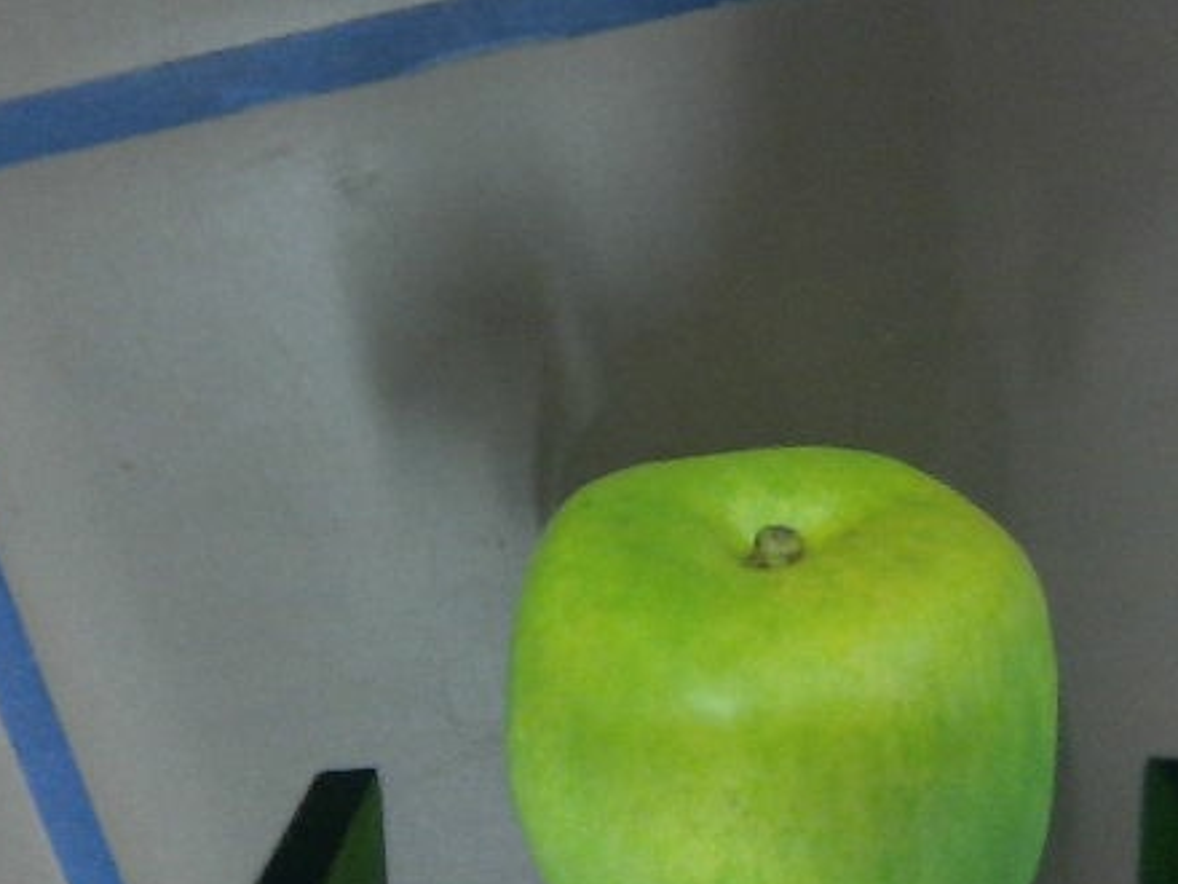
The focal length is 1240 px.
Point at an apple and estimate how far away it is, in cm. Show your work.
Position in the image: (785, 660)
Edges: (507, 715), (1056, 715)
Size in pixels = 1056 − 507 = 549 px
Real size ≈ 7.2 cm
Distance from the camera = focal length × real size / size in pixels = 1240 × 7.2 / 549 = 16.3 cm
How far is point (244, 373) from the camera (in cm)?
20.5
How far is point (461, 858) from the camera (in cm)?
23.1
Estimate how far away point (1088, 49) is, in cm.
19.8
